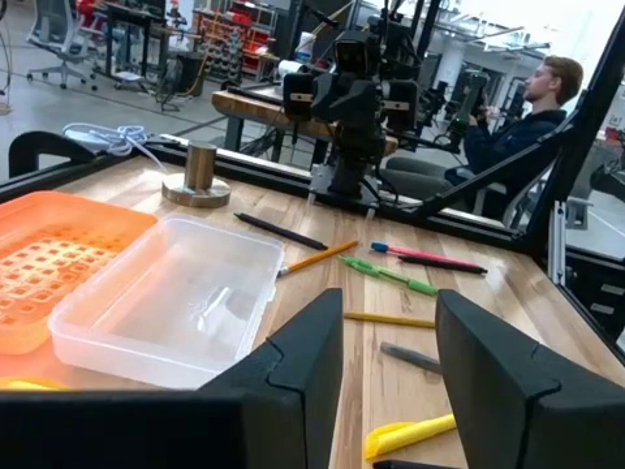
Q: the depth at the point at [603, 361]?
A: Looks like 45.3 cm.
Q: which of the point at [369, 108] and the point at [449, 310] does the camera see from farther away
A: I think the point at [369, 108].
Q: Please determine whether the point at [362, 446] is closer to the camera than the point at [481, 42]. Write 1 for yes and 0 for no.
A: 1
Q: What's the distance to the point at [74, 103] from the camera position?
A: 422.4 cm from the camera.
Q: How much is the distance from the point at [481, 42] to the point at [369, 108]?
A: About 393.7 cm.
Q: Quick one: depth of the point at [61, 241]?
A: Close to 45.6 cm.
